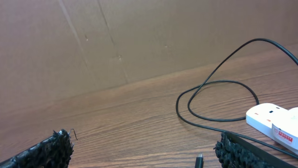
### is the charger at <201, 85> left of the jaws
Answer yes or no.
no

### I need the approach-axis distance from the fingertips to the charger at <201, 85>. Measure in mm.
That'd be 345 millimetres.

